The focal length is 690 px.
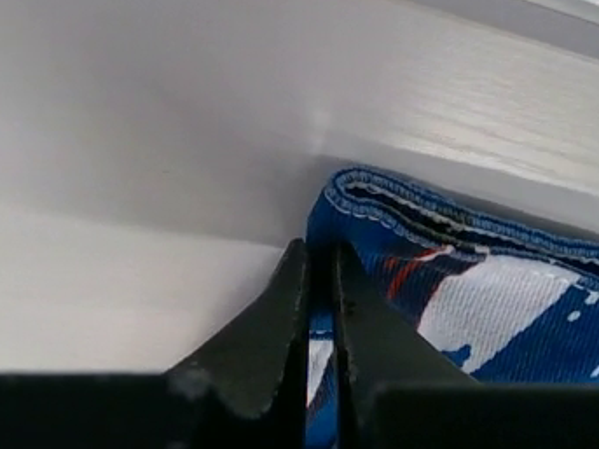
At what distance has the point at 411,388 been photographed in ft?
0.111

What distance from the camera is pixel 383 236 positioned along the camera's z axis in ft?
0.482

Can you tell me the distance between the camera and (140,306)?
18.0 centimetres

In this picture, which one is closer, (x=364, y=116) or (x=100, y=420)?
(x=100, y=420)

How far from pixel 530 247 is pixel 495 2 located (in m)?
0.055

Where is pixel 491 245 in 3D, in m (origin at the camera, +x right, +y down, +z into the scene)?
(0.042, 0.005, 0.149)

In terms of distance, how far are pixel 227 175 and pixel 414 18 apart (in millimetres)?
53

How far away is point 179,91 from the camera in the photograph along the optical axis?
0.136m

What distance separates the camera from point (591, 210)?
5.91 inches

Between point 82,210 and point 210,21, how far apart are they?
5.8 cm

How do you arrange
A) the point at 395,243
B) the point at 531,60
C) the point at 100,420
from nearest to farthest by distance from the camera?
1. the point at 100,420
2. the point at 531,60
3. the point at 395,243

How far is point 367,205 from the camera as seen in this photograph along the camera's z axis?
0.144m

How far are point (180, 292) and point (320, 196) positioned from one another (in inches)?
1.97

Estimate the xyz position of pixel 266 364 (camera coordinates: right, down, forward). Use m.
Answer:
(-0.004, 0.016, 0.083)

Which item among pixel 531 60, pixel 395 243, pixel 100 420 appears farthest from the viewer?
pixel 395 243

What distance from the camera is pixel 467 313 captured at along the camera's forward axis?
15.5 cm

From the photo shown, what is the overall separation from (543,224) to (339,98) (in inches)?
2.25

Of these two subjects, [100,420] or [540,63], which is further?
[540,63]

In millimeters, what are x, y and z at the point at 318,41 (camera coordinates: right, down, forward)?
(4, -35, 127)

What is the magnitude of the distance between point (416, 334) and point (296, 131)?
6.1 cm

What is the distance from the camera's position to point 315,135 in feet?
0.463

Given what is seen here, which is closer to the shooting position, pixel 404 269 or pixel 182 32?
pixel 182 32

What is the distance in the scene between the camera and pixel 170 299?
177mm
